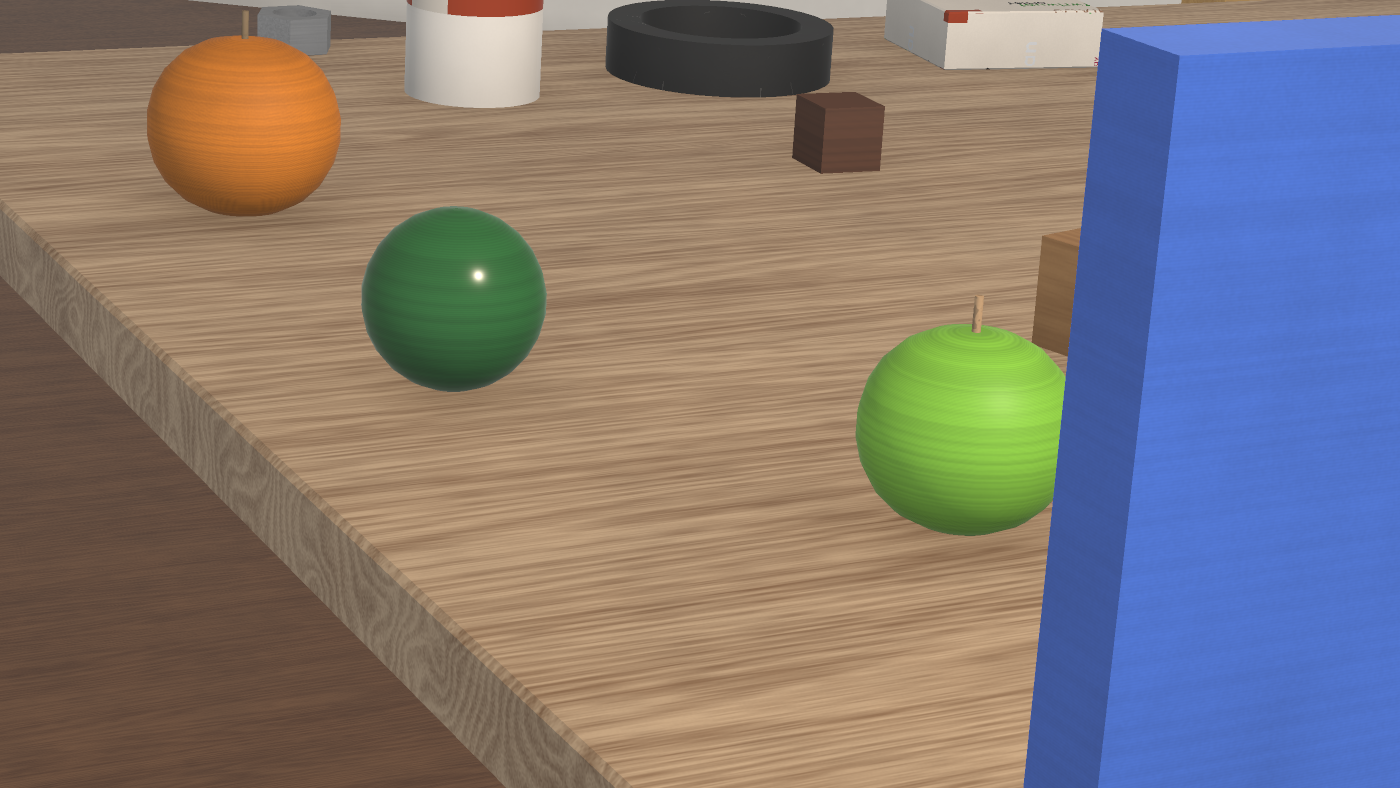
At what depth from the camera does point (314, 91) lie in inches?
42.14

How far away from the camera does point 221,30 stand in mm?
4547

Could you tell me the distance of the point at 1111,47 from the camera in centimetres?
45.1

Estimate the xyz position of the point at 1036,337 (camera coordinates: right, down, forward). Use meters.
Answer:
(0.113, -0.019, 0.995)

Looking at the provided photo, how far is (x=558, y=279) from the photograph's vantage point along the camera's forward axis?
40.84 inches

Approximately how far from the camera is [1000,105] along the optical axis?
135.2 centimetres

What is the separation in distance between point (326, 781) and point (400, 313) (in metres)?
1.264

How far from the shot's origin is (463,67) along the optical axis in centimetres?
127.8

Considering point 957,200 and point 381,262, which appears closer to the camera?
point 381,262

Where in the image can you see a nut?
(297, 27)

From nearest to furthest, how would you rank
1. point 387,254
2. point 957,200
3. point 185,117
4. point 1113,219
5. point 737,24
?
1. point 1113,219
2. point 387,254
3. point 185,117
4. point 957,200
5. point 737,24

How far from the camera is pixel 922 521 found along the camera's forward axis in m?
0.807

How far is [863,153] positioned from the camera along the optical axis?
1.213 metres

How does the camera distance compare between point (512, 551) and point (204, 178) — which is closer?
point (512, 551)

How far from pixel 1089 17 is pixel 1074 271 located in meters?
0.486

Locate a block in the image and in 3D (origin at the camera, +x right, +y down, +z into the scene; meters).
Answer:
(838, 132), at (0.056, -0.107, 1.205)

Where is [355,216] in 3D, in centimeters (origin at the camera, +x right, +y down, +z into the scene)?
(-12.8, -6.6, 110.1)

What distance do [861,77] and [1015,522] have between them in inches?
24.19

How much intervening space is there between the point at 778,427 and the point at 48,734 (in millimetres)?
1362
